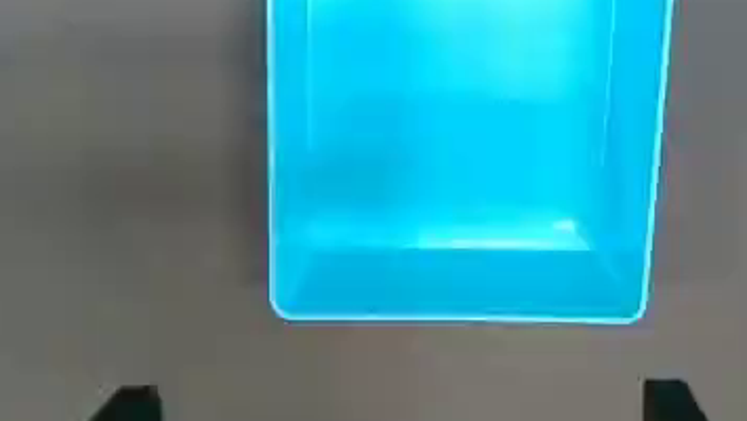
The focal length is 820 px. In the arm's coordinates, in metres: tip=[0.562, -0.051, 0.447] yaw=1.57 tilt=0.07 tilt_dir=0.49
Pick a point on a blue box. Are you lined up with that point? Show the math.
Blue box: pixel (463, 57)
Spot straight below the gripper: (423, 69)
Gap right in the picture ≈ 0.028 m
Gap up in the picture ≈ 0.008 m
Picture right, in the arm's axes = (cos(yaw), sin(yaw)) = (cos(1.57), sin(1.57)) = (0.001, 1.000)
Picture up, in the arm's axes = (-sin(yaw), cos(yaw)) = (-1.000, 0.001)
Move = gap right × picture right + gap up × picture up = 0.028 × (0.001, 1.000) + 0.008 × (-1.000, 0.001) = (-0.008, 0.028) m
Target = tip + move = (0.562, -0.051) + (-0.008, 0.028) = (0.554, -0.023) m
Length of the move = √((-0.008)² + 0.028²) = 0.029 m
Lined up (within 0.02 m)? 0.029 ≥ 0.02, so no
